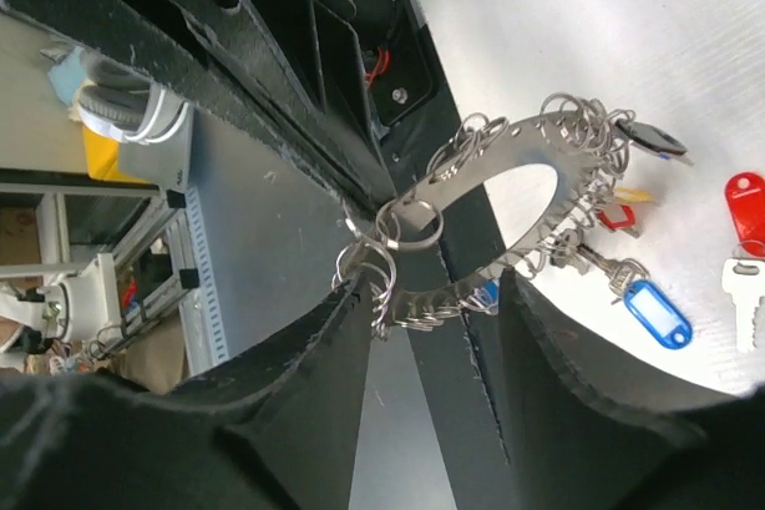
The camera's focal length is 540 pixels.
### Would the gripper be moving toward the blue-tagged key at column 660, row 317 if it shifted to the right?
yes

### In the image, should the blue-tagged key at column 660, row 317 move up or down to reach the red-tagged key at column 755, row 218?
up

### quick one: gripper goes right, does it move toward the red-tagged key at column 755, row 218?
yes

